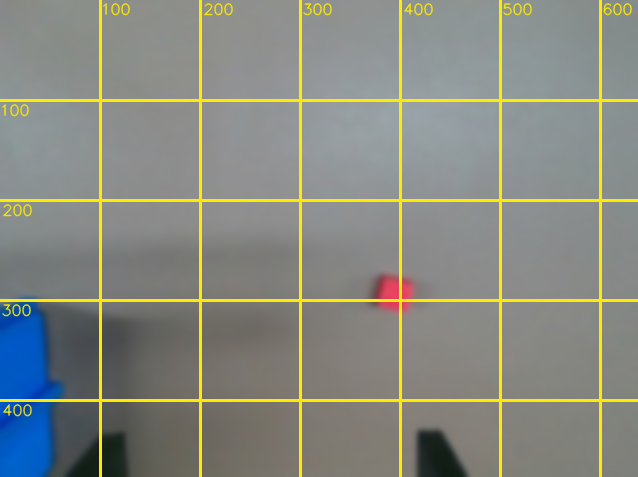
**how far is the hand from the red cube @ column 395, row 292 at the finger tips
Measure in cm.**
44.1 centimetres.

